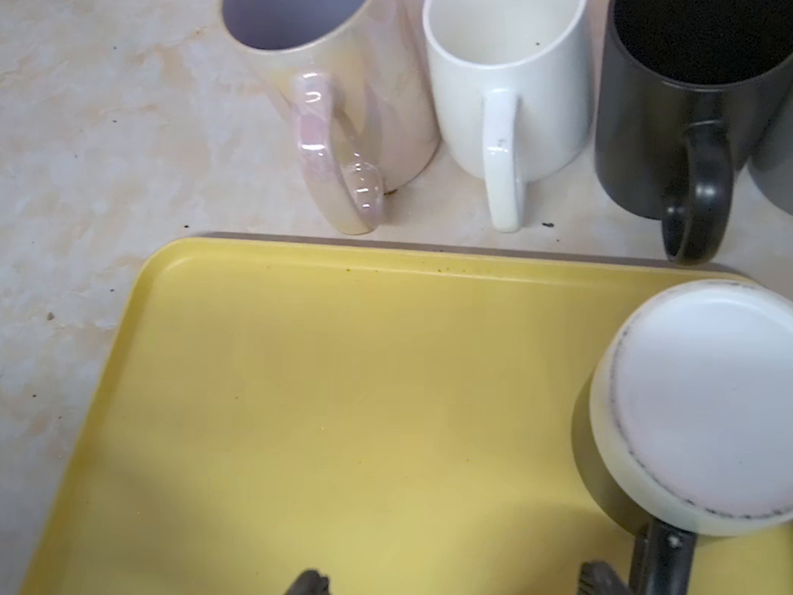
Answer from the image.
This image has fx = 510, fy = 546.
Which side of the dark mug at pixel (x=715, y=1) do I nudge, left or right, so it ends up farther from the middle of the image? left
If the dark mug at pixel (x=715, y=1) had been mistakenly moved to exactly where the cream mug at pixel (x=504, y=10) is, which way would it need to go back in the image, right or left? right
